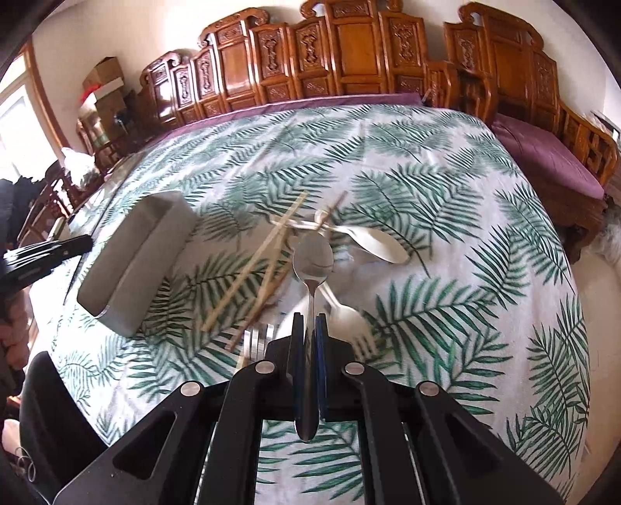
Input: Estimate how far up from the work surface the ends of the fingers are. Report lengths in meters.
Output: 0.07 metres
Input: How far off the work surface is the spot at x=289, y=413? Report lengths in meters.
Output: 0.11 metres
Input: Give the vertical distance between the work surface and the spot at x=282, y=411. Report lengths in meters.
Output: 0.11 metres
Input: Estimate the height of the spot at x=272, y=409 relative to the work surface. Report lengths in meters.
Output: 0.11 metres
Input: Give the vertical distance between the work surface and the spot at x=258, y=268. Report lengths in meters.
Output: 0.00 metres
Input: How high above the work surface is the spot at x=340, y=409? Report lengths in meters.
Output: 0.11 metres
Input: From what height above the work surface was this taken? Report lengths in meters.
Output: 0.19 metres
